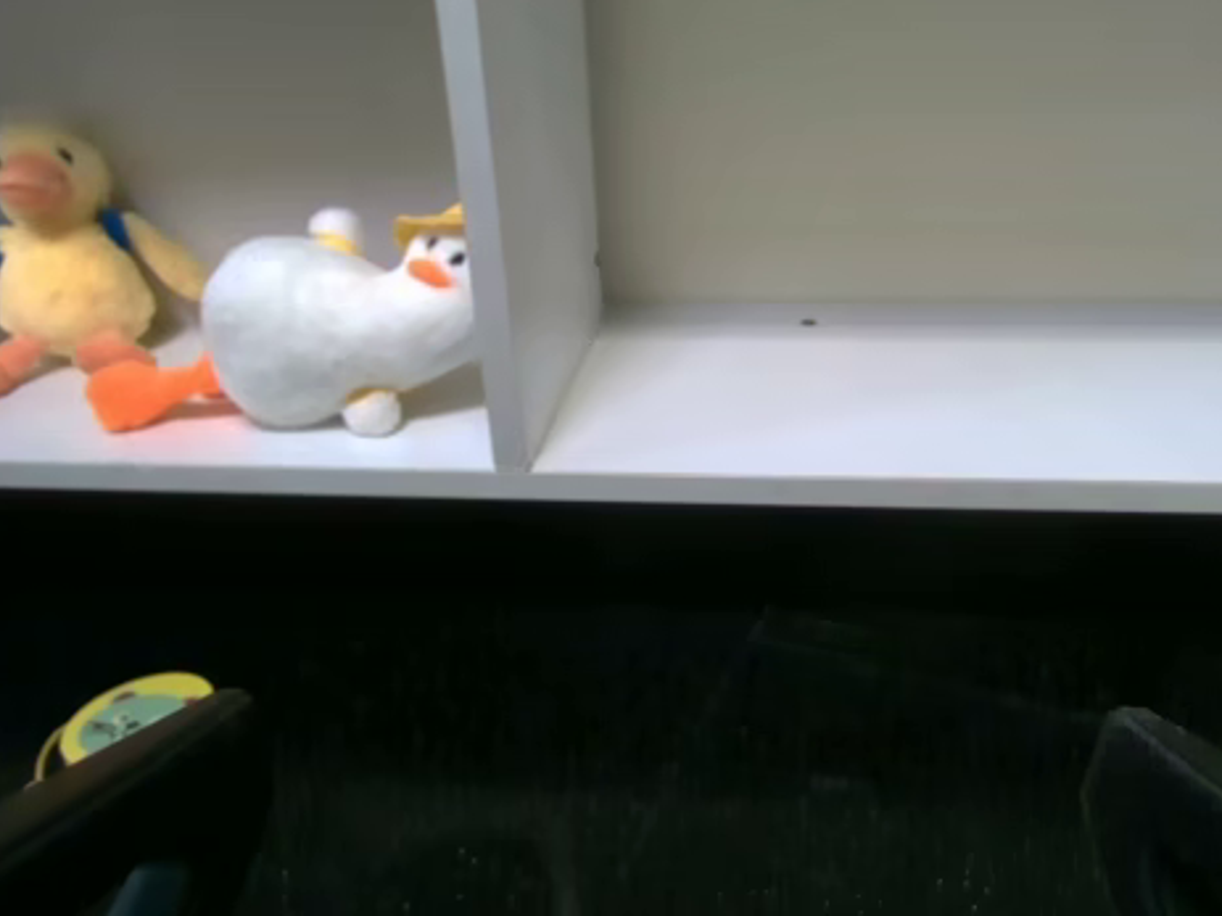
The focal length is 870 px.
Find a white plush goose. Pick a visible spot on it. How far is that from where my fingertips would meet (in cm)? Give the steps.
Where the fingertips would meet: pixel (681, 715), depth ≈ 9.9 cm
White plush goose: pixel (328, 323), depth ≈ 33.3 cm
Forward = object depth − fingertip depth = 33.3 − 9.9 = 23.4 cm
Right of the fingertips ≈ -13.6 cm
Down from the fingertips ≈ -7.9 cm
Total distance = √(forward² + right² + down²) = √(23.4² + (-13.6)² + (-7.9)²) = 28.2 cm
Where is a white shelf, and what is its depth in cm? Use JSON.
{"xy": [1030, 418], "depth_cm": 34.6}
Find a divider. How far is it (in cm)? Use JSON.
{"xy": [510, 217], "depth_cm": 29.2}
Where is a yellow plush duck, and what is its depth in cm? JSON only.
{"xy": [35, 257], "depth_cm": 39.9}
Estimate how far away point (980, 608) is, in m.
0.38
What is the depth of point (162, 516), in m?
0.47
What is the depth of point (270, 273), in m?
0.34
